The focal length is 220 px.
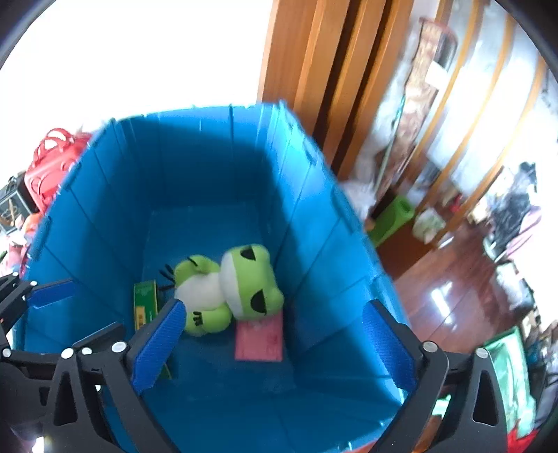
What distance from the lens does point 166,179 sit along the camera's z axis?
0.499 meters

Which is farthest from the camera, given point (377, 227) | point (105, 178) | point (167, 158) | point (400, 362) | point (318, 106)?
point (377, 227)

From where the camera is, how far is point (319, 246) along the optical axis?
0.919ft

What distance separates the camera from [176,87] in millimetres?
518

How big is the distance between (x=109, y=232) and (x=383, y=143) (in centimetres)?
103.9

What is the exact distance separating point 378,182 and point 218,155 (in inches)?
34.01

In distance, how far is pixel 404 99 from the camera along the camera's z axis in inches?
26.62

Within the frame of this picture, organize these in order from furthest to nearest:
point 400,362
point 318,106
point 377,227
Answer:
1. point 377,227
2. point 318,106
3. point 400,362

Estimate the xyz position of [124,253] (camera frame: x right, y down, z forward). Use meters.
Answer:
(-0.312, 0.033, 0.367)

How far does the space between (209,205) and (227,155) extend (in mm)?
161

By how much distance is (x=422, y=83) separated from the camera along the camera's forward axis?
0.585 m

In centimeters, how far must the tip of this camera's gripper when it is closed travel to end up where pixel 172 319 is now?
6.4

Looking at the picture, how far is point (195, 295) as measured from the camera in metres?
0.337

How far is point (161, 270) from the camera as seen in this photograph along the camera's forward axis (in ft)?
1.455

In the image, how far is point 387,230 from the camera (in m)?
1.143

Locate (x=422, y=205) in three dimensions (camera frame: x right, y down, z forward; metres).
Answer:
(0.869, -0.193, 1.048)

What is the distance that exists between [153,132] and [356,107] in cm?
72.3

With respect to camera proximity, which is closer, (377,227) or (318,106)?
(318,106)

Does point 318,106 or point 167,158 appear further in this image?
point 318,106

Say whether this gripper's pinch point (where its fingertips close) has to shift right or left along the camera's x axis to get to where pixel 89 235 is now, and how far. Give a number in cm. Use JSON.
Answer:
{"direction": "left", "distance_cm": 29.8}

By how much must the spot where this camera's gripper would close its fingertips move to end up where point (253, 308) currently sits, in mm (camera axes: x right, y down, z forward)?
(-36, 77, 201)

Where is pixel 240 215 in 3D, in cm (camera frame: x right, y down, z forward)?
(-9.4, -6.1, 58.3)

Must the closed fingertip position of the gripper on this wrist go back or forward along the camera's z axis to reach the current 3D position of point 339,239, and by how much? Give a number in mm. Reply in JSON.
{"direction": "forward", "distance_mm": 107}

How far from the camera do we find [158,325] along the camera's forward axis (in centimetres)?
8.0

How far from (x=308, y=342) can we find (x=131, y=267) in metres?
0.387

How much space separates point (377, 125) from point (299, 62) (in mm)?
447

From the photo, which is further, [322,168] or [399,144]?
[399,144]
